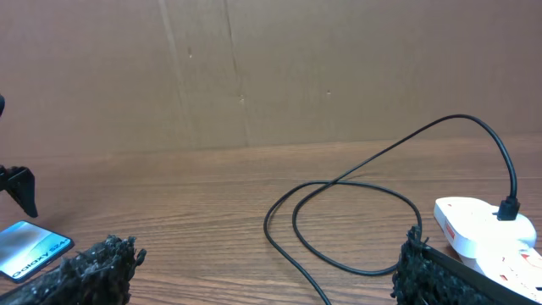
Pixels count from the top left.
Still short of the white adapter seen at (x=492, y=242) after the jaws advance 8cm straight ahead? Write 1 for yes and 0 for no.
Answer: 1
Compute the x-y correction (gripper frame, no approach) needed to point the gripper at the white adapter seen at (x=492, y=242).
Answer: Right: 21.6cm, down: 11.9cm
